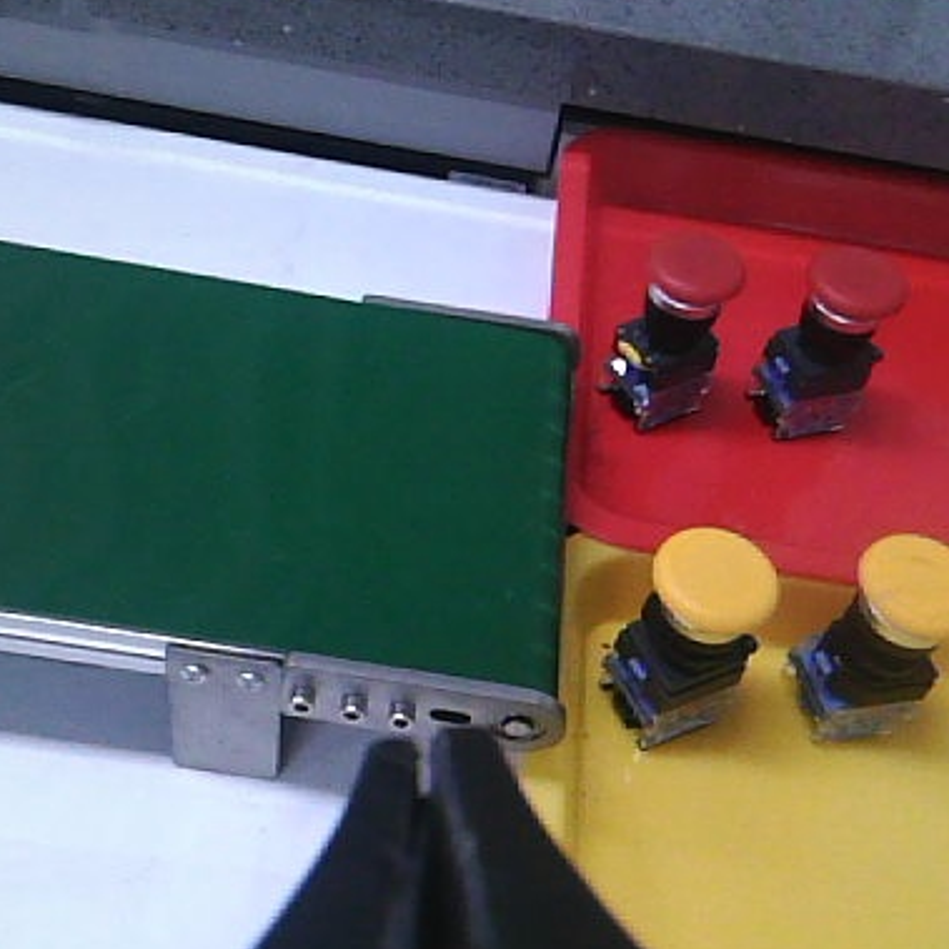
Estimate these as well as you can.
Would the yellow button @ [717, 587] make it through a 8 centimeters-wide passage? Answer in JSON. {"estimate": true}
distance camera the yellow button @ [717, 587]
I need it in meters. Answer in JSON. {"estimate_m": 0.361}
